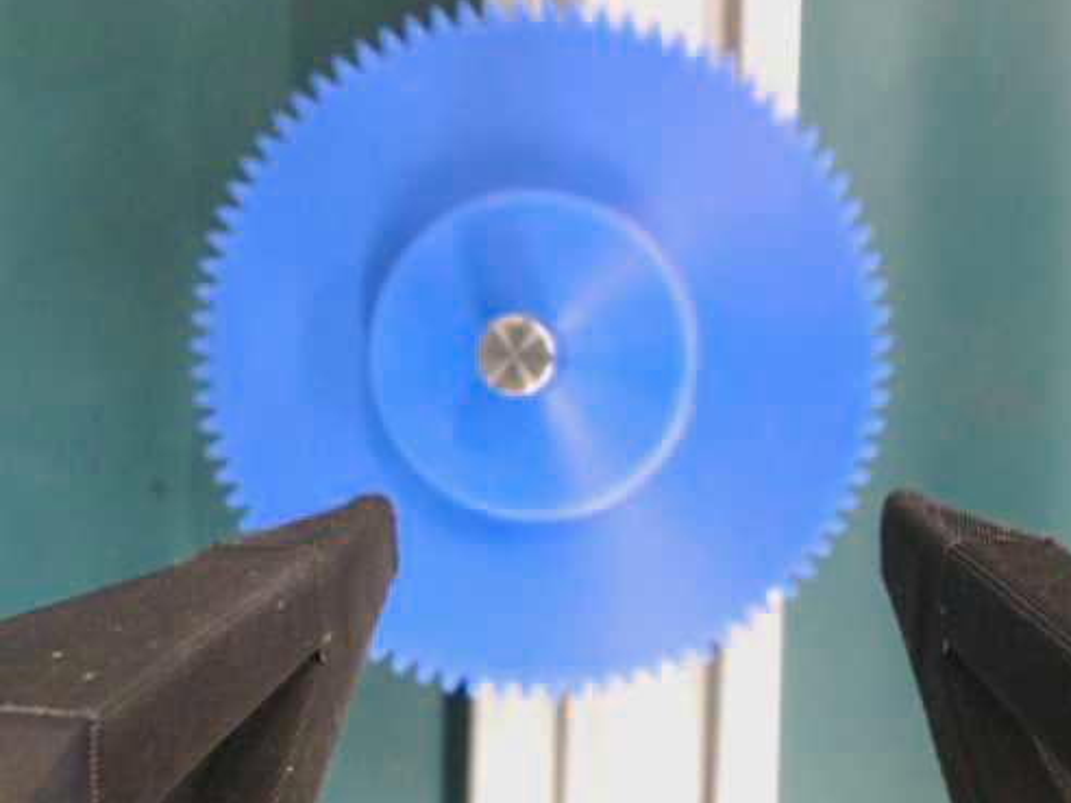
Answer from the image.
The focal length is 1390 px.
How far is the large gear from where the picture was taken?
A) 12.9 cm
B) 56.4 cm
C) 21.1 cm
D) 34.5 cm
C
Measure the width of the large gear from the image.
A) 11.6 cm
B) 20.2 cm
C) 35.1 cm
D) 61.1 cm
A
